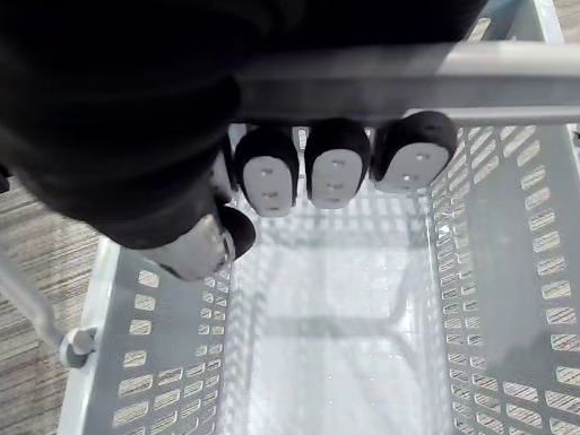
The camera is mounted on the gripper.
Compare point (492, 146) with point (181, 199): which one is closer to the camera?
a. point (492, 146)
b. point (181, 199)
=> b. point (181, 199)
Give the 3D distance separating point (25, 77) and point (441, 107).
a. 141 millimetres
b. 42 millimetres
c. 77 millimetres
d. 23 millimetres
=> c. 77 millimetres
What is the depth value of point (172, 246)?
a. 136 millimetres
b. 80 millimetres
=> b. 80 millimetres
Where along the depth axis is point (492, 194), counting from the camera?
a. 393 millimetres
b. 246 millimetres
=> b. 246 millimetres
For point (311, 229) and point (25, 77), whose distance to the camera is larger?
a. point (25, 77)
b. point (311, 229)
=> b. point (311, 229)
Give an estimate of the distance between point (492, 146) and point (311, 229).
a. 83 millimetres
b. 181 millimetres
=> b. 181 millimetres
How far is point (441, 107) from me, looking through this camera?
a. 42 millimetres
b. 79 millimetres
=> b. 79 millimetres
